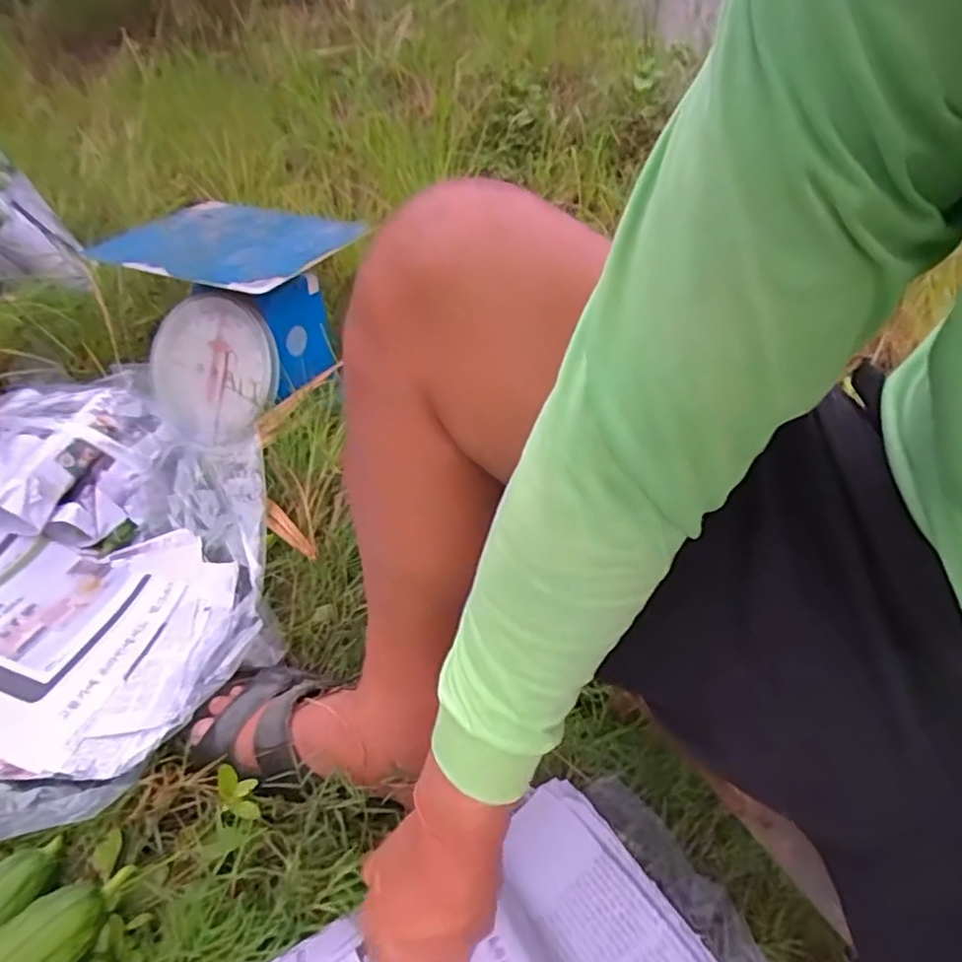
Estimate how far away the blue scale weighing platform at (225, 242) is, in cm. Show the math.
Endpoints: (87, 255), (364, 226)
Real size ≈ 35.9 cm
Size in pixels = √((364 − 87)² + (255 − 226)²) = 279 px
Focal length ≈ 650 px
Depth = focal length × real size / size in pixels = 650 × 35.9 / 279 = 83.6 cm
